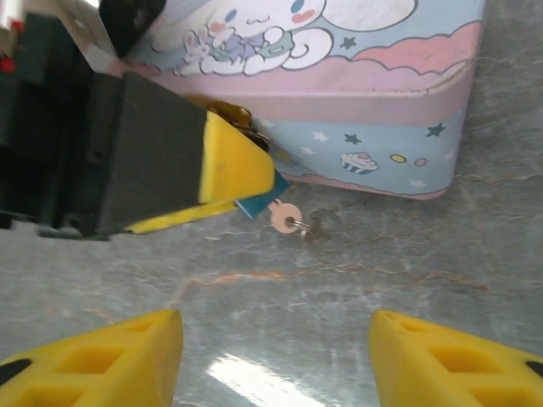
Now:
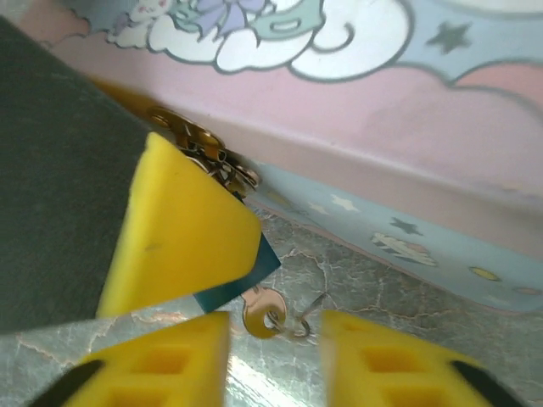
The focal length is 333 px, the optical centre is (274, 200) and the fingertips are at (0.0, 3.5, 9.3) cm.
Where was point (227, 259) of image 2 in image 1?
[257, 180]
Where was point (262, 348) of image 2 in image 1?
[301, 282]
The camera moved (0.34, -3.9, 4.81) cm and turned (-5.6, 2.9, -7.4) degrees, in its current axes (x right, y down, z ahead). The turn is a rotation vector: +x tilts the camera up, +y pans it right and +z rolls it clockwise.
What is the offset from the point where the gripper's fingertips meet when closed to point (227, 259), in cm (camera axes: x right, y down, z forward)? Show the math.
Same point in image 1: (257, 180)
Lens distortion: small
Without the rotation = (257, 180) rotated by (5.6, -2.9, 7.4) degrees = (245, 144)
Disparity in y = 144 - 259 = -115 px
Pixels from centre = 144 - 200 = -56 px
Depth = (focal length * move down - pixels from centre * move ahead) / disparity = (333 * (-3.9) - (-56) * 4.81) / (-115) = (-1298.7 - (-269.36)) / (-115) = -1029.34 / (-115) = 9.0 cm
Right of the camera = (x - centre x) * depth / focal length = (227 - 274) * 9.0 / 333 = -1.3 cm
Down from the camera = (y - centre y) * depth / focal length = (259 - 200) * 9.0 / 333 = 1.6 cm
From the fingertips = (right, down, depth) - fingertips = (-1.3, 1.6, 9.0) - (0.0, 3.5, 9.3) = (-1.3, -1.9, -0.3) cm
Between the fingers? no
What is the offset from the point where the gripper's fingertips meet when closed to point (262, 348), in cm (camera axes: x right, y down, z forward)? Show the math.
Same point in image 1: (301, 282)
Lens distortion: small
Without the rotation = (301, 282) rotated by (5.6, -2.9, 7.4) degrees = (275, 250)
Disparity in y = 250 - 348 = -98 px
Pixels from centre = 250 - 200 = 50 px
Depth = (focal length * move down - pixels from centre * move ahead) / disparity = (333 * (-3.9) - 50 * 4.81) / (-98) = (-1298.7 - 240.5) / (-98) = -1539.2 / (-98) = 15.7 cm
Right of the camera = (x - centre x) * depth / focal length = (262 - 274) * 15.7 / 333 = -0.6 cm
Down from the camera = (y - centre y) * depth / focal length = (348 - 200) * 15.7 / 333 = 7.0 cm
From the fingertips = (right, down, depth) - fingertips = (-0.6, 7.0, 15.7) - (0.0, 3.5, 9.3) = (-0.6, 3.5, 6.4) cm
Between the fingers? no
